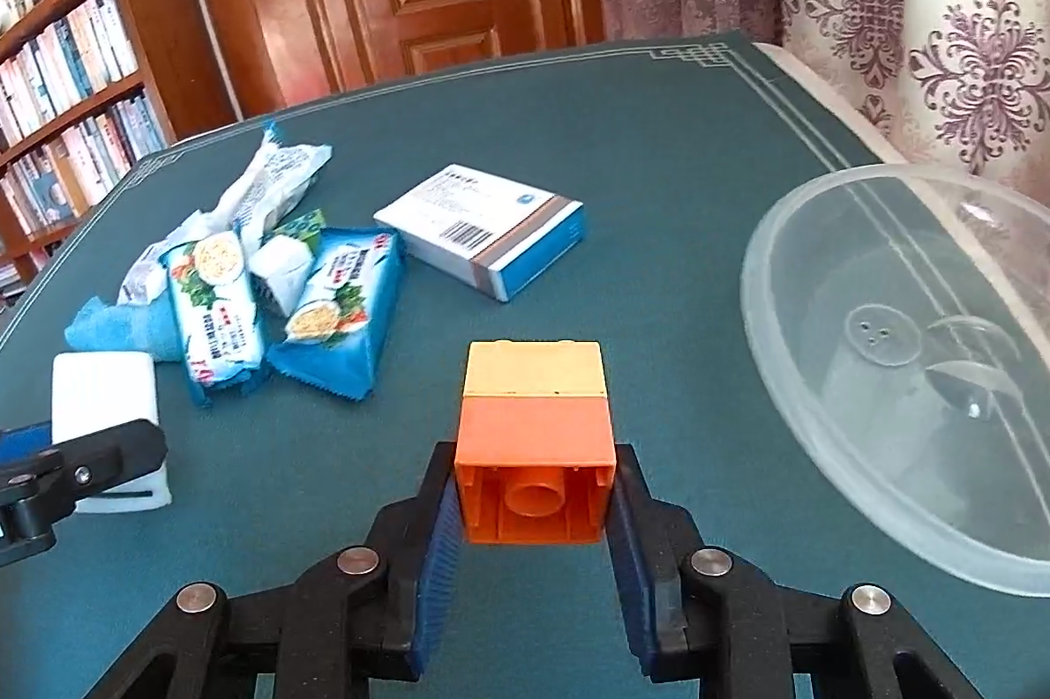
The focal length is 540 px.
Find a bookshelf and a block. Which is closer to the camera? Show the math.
Bookshelf: at (168, 63), depth ≈ 79.1 cm
Block: at (536, 457), depth ≈ 10.1 cm
Comparison: 10.1 < 79.1
Closer: block
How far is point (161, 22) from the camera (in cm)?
75.3
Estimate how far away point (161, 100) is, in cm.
78.6
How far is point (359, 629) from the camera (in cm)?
6.6
